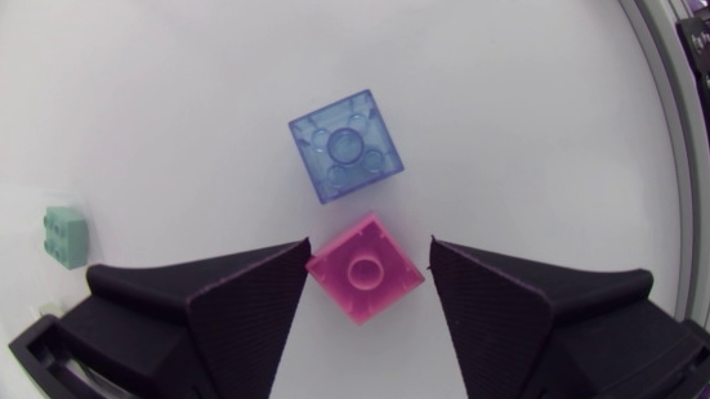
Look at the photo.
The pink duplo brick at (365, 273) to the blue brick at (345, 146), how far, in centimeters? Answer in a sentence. A string stretched from the pink duplo brick at (365, 273) to the blue brick at (345, 146) would measure 5 centimeters.
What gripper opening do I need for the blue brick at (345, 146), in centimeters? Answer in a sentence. For the blue brick at (345, 146), the width is 3 centimeters.
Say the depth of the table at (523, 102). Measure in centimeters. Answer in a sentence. Relative to the camera, the table at (523, 102) sits at a depth of 12 centimeters.
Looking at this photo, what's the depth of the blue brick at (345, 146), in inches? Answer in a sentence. From the viewpoint of this photo, the blue brick at (345, 146) is 4 inches away.
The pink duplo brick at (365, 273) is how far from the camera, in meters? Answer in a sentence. The pink duplo brick at (365, 273) lies at roughly 0.10 meters from the camera.
